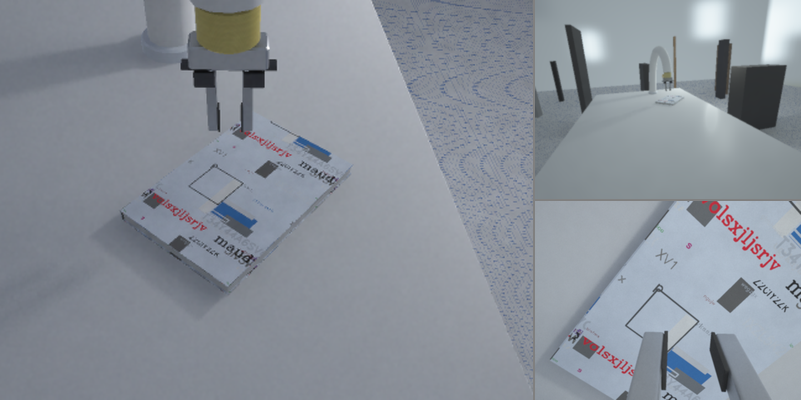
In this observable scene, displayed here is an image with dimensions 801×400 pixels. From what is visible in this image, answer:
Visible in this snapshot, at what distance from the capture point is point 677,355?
191mm

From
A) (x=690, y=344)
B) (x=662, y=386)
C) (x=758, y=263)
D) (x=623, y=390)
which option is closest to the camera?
(x=662, y=386)

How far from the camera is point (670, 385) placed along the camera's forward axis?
20.3 cm

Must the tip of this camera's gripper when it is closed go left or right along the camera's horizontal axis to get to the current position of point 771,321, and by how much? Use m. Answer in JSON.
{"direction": "right", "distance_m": 0.073}

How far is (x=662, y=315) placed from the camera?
17.7cm

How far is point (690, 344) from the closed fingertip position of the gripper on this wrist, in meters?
0.075

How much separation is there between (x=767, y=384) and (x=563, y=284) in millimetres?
218

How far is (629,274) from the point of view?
0.164 metres

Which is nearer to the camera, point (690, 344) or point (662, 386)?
point (662, 386)

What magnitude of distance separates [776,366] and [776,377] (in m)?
0.013

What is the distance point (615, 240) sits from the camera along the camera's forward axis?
16.9cm

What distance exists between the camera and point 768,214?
0.483ft

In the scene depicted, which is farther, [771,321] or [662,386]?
[771,321]

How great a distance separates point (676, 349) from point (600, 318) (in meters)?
0.069

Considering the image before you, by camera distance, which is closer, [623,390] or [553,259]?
[553,259]

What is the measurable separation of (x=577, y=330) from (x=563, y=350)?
0.086 feet

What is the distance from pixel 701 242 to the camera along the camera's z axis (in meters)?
0.155

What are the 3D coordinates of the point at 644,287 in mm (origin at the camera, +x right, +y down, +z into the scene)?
(-18, -10, 168)

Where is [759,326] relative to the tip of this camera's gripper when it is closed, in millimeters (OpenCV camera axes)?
(65, 0, 66)

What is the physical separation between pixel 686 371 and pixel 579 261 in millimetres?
133

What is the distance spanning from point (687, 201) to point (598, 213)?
0.222ft

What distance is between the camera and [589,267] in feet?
0.583

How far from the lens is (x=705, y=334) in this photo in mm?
183

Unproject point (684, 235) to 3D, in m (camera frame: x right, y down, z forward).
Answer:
(0.012, -0.046, 0.153)

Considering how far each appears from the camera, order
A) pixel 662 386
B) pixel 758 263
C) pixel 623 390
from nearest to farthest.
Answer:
1. pixel 662 386
2. pixel 758 263
3. pixel 623 390

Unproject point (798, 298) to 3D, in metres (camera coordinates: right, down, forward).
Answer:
(0.102, -0.002, 0.170)

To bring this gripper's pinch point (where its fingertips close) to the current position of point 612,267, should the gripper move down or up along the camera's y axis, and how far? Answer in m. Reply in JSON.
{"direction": "up", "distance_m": 0.048}
